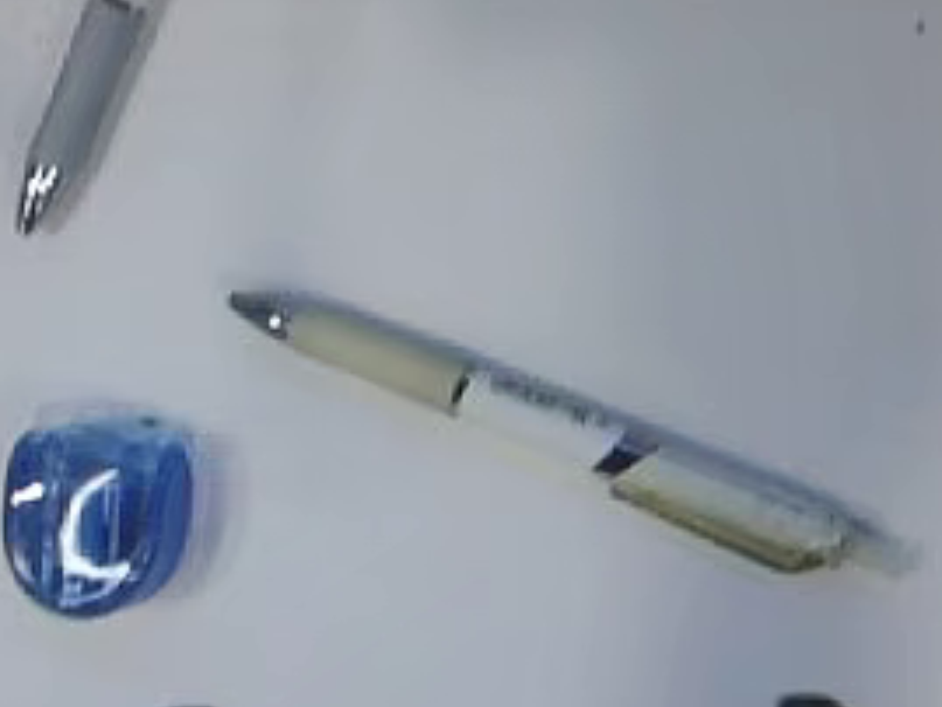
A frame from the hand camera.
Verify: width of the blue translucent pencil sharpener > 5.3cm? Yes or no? No.
